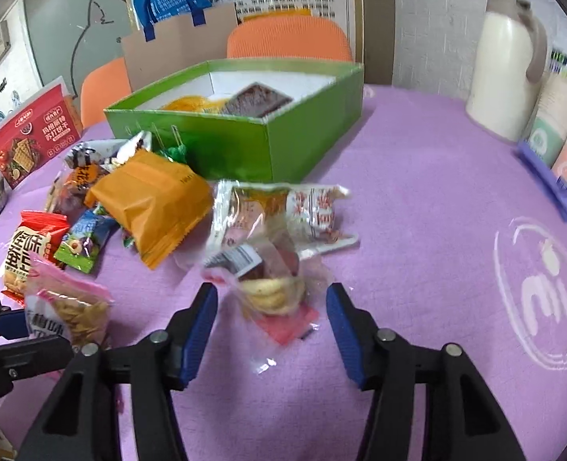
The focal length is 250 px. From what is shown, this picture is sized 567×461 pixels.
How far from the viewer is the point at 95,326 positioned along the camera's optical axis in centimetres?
9.0

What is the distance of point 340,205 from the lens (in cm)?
17.5

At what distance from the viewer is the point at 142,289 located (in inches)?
5.41

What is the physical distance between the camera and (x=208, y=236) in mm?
163

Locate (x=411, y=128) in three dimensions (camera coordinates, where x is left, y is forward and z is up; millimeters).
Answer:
(-162, 255, 125)

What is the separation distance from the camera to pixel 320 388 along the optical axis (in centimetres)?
9.7

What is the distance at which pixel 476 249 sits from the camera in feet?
0.452

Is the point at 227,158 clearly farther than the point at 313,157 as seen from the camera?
No

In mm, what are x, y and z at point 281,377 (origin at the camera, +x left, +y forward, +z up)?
(0, 102, -71)

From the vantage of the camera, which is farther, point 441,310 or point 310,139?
point 310,139

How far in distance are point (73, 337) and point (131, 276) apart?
6.9 centimetres

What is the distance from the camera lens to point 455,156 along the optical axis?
215mm

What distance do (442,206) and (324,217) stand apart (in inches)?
4.38

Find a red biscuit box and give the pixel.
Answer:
[35, 135]

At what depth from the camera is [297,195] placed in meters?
0.144

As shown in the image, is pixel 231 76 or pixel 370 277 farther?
pixel 231 76

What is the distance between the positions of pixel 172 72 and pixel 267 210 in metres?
0.784

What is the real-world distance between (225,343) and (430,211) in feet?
0.553
